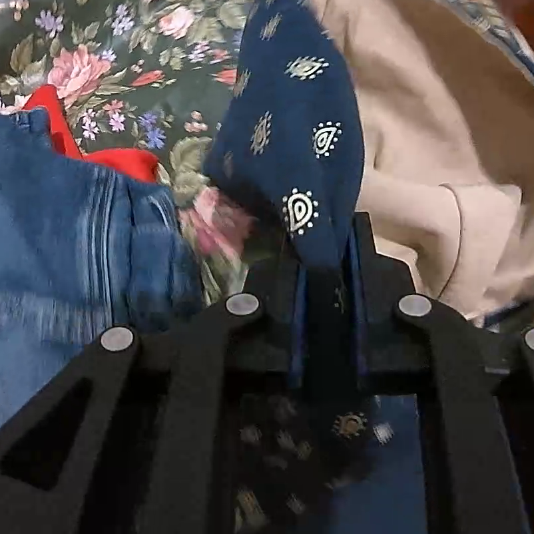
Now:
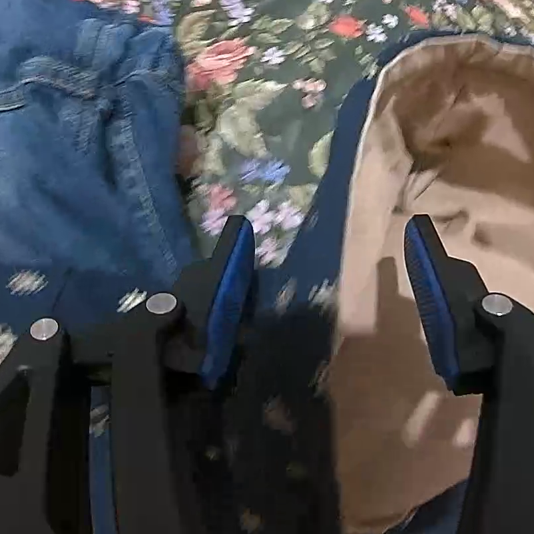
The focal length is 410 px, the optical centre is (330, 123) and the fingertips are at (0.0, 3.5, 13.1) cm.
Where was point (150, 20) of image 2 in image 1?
[138, 144]
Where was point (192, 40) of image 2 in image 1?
[187, 170]
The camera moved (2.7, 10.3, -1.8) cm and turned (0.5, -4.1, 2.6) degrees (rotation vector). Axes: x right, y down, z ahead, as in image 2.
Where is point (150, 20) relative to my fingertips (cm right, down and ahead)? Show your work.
In image 1: (138, 144)
Lens distortion: too large to triangulate
Estimated depth ≈ 29.7 cm
Right of the camera ≈ -14.3 cm
Down from the camera ≈ -8.1 cm
Offset = (right, down, depth) - fingertips = (-14.3, -8.1, 29.7) - (0.0, 3.5, 13.1) = (-14.3, -11.6, 16.6) cm
Between the fingers? no
